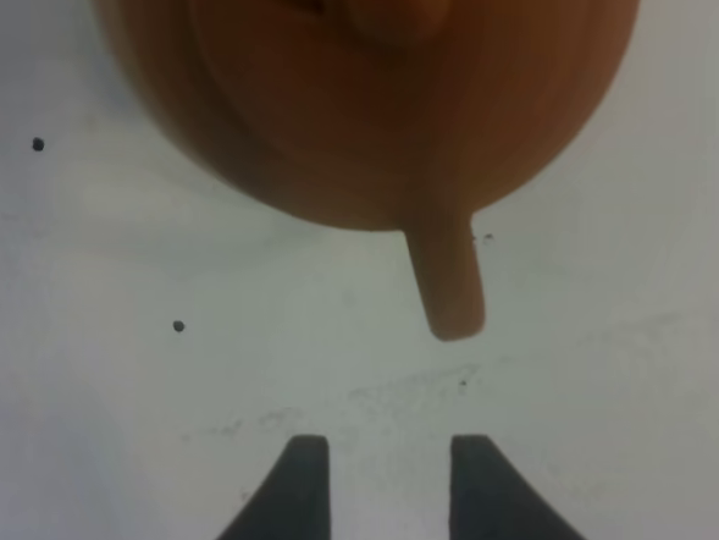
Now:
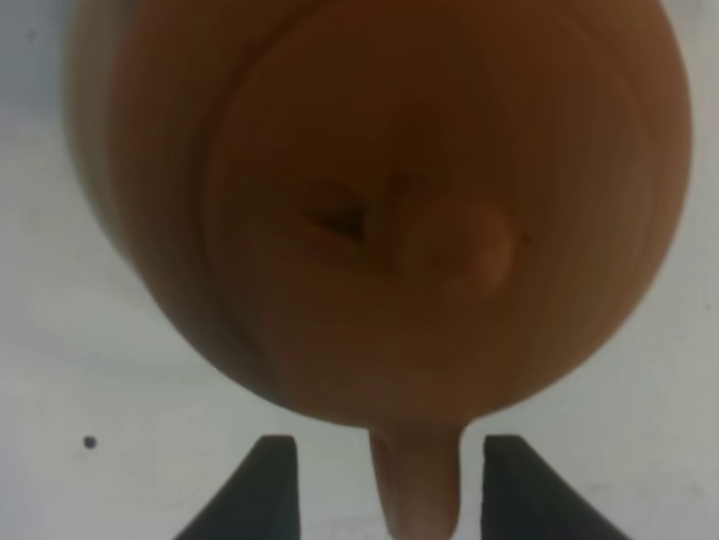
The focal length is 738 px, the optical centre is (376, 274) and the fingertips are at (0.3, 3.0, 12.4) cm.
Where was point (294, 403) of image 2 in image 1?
[317, 211]
